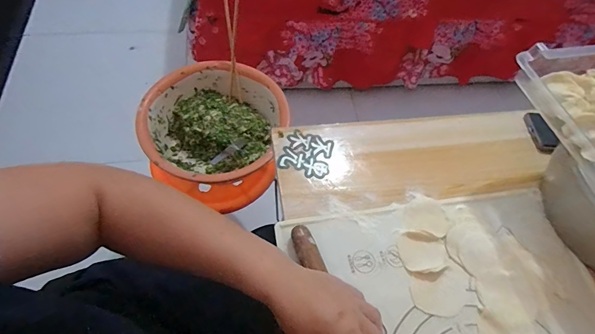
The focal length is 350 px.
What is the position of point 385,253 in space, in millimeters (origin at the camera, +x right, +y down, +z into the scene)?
(114, 113, 458)

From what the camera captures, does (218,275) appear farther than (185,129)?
No

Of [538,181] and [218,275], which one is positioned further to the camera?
[538,181]

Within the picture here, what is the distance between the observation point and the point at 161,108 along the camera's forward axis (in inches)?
29.11

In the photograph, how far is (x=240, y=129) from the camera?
75.2cm

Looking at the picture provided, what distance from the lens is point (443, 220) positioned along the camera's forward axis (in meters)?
0.492

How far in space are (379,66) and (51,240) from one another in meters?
1.110

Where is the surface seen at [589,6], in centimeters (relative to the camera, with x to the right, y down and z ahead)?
(90.9, -50.0, 109.8)

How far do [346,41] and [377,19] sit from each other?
0.354 ft

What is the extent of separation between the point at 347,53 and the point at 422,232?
0.799 m

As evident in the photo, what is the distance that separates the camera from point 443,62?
124.2 centimetres

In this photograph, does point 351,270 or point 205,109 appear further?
point 205,109

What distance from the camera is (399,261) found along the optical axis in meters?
0.453

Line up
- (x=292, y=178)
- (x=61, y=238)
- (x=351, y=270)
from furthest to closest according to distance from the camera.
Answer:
(x=292, y=178) → (x=351, y=270) → (x=61, y=238)

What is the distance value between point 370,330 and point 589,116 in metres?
0.346

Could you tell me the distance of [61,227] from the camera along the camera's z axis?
11.74 inches

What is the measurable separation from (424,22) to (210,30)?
63.8cm

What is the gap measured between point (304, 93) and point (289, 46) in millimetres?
238

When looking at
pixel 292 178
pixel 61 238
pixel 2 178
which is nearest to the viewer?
pixel 2 178

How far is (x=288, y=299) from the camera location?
0.332 meters

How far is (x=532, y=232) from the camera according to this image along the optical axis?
49.0cm

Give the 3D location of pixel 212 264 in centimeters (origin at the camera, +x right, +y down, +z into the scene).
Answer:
(-8.0, 9.3, 33.4)

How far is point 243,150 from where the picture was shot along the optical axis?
2.388 ft
